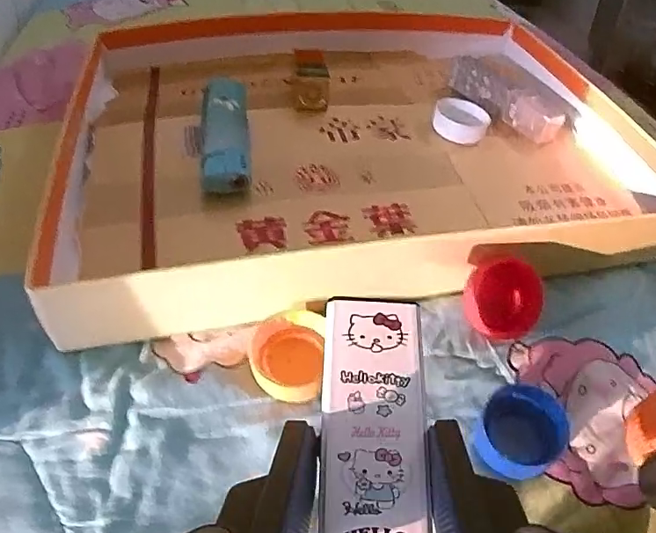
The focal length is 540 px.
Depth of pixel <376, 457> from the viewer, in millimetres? 115 millimetres.
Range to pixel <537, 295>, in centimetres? 18.9 centimetres.
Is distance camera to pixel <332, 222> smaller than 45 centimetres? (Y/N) Y.
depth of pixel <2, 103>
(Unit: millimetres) 305 millimetres.
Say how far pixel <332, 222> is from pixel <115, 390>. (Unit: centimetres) 11.2 centimetres.
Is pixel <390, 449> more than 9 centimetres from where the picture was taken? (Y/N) Y.
